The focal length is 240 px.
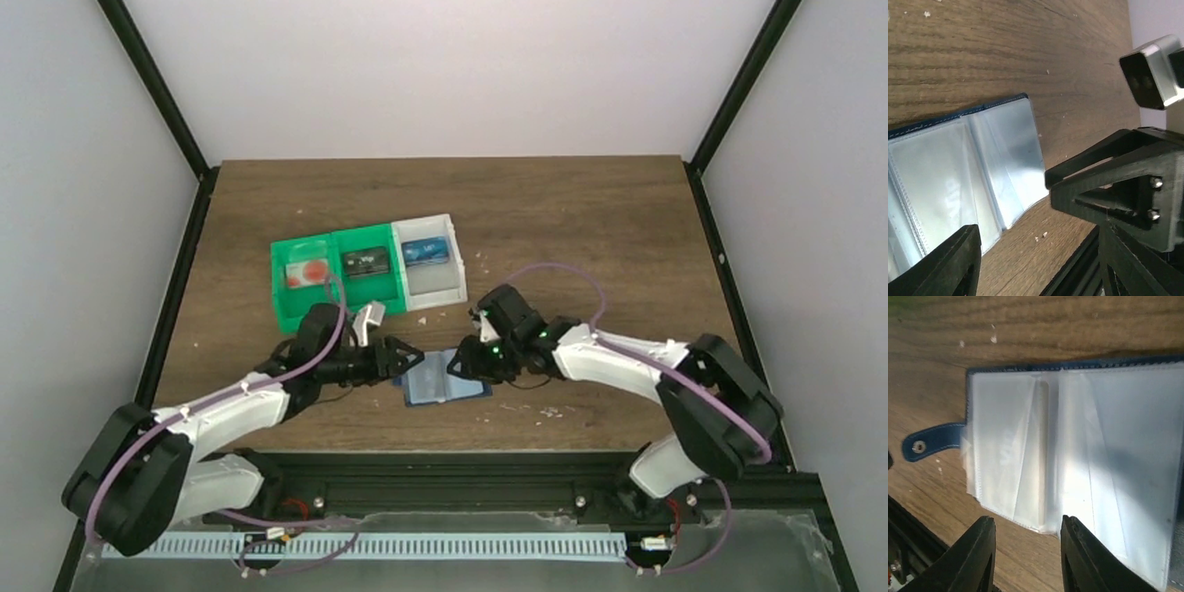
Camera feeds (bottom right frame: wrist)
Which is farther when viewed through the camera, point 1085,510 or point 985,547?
point 1085,510

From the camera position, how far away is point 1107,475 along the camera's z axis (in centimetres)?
11.7

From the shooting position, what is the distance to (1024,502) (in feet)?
0.49

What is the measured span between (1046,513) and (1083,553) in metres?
0.08

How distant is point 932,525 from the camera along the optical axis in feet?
0.84

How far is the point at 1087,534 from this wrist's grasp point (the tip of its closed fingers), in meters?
0.03

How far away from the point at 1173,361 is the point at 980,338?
4.66 inches

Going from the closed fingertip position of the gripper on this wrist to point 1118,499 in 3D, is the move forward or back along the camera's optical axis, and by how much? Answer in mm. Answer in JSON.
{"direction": "forward", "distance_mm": 21}

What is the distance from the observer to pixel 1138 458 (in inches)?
4.14

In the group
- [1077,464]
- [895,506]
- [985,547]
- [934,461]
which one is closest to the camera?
[985,547]

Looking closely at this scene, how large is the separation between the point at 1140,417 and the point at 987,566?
8.4cm

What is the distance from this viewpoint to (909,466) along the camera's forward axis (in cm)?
26.2

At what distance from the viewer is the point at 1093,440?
11.7 centimetres

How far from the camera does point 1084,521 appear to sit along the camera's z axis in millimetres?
131

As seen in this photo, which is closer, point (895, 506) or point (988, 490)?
point (988, 490)

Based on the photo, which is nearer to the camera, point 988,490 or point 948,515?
point 988,490

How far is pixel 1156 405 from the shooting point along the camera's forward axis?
3.78 inches

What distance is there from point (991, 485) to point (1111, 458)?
0.276 feet

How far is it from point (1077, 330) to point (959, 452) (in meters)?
0.13

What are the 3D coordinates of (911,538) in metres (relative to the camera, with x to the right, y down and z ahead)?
(-0.159, 0.121, 0.299)

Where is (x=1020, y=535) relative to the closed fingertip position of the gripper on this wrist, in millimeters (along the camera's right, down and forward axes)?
(-9, 33, 82)

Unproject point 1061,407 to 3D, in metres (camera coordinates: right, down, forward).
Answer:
(0.013, -0.019, 0.124)

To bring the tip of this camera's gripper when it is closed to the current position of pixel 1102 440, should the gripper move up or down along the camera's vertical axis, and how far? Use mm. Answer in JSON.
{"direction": "up", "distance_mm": 36}

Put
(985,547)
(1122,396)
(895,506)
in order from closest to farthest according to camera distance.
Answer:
(985,547) → (1122,396) → (895,506)

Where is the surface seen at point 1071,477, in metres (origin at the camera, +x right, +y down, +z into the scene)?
(0.019, 0.018, 0.130)

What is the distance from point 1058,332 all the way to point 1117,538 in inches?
4.32

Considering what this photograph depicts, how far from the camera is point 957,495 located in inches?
8.50
